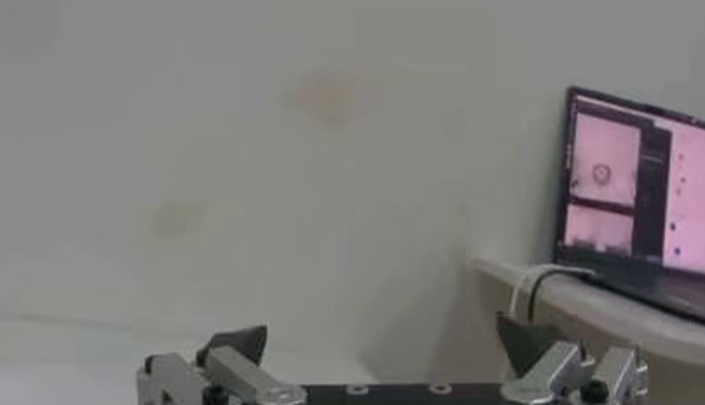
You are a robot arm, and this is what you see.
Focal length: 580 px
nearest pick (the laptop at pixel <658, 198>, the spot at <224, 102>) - The spot at <224, 102>
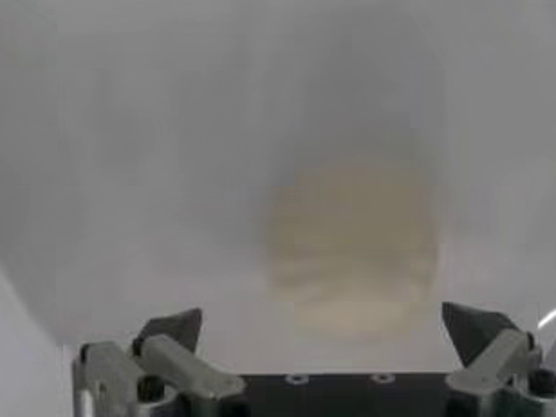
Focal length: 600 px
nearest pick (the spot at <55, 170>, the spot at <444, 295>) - The spot at <55, 170>
